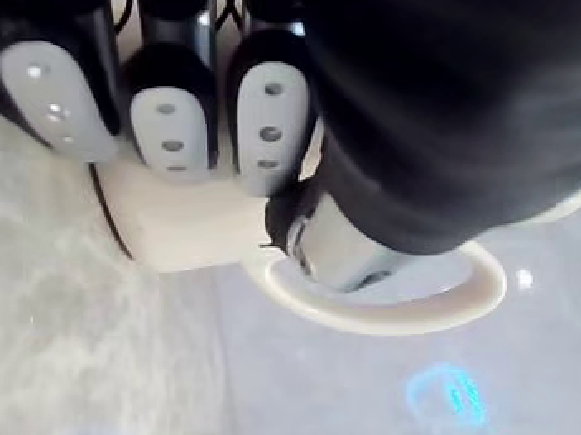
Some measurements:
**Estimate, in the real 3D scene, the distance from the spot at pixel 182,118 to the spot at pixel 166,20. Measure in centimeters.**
1.9

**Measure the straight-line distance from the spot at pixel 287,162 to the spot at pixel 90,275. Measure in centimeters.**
6.5

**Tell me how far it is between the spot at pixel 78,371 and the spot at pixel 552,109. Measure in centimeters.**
11.0

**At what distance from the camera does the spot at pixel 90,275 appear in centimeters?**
13.4

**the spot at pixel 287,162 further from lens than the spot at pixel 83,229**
No

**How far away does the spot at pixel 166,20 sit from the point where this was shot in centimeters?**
9.8

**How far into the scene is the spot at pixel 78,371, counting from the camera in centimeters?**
11.9

